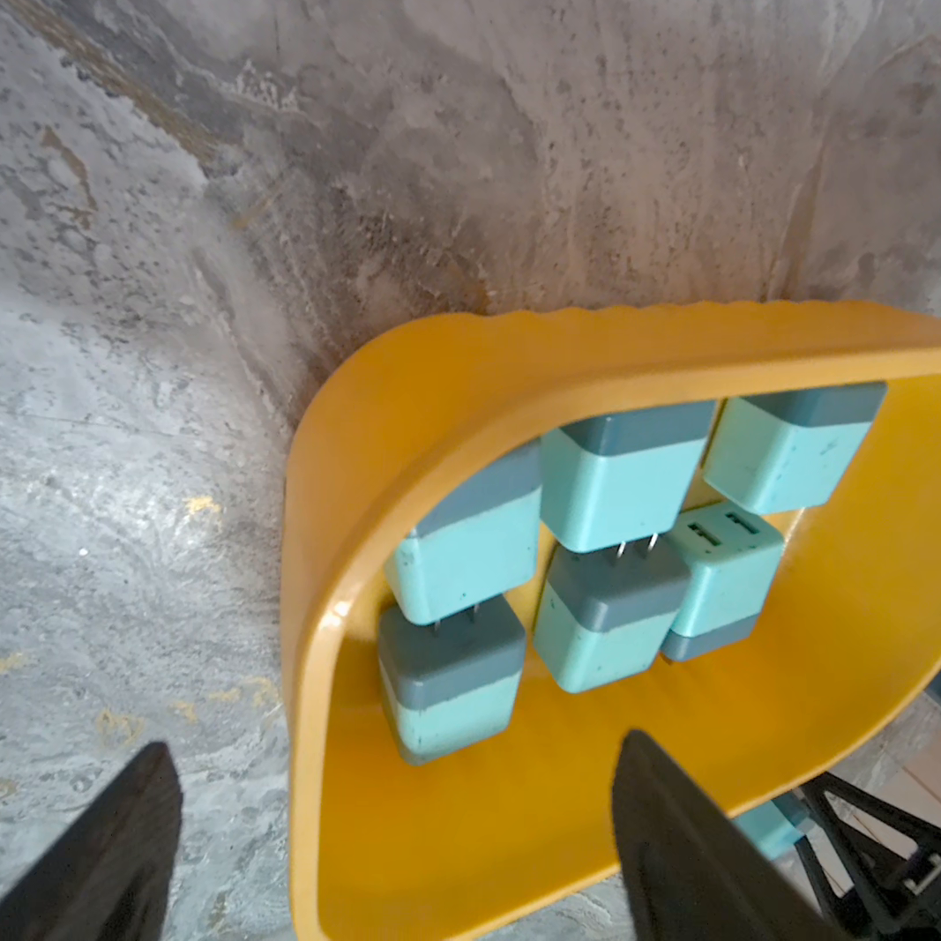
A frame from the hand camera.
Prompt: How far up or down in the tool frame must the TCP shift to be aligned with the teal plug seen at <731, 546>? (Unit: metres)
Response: 0.037 down

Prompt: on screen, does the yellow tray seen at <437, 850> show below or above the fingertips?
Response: below

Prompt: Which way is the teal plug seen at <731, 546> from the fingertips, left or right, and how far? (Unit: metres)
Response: 0.113 right

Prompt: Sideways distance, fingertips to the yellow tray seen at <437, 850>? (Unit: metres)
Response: 0.012 right

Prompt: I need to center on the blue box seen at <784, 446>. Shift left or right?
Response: right

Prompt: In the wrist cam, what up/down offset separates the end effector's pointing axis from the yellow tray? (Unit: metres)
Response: 0.092 down

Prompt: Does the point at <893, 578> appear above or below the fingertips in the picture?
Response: above

